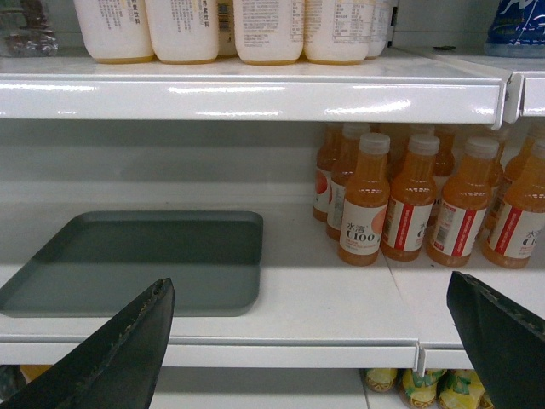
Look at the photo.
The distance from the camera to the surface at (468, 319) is 9.0 cm.
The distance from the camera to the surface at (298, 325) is 41.7 cm.
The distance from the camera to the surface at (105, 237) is 58.1 cm.
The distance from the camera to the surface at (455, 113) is 25.0 cm.
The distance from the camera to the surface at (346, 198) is 48.9 cm.
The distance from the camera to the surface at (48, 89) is 23.8 cm.
